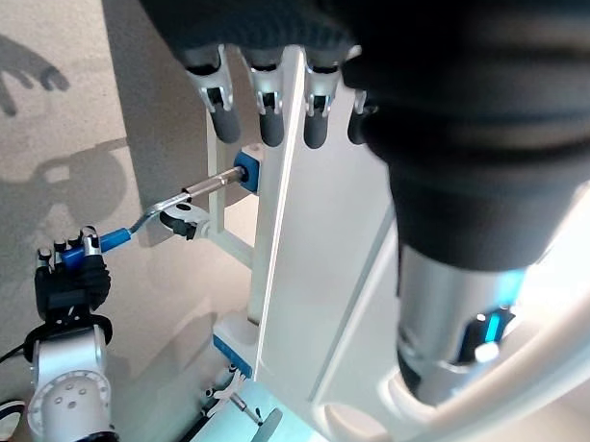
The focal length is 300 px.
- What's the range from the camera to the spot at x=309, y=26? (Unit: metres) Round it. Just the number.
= 0.06
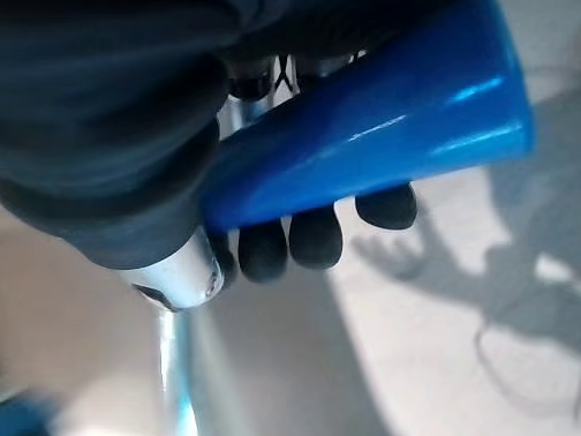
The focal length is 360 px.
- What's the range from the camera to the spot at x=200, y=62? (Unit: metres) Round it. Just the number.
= 0.06
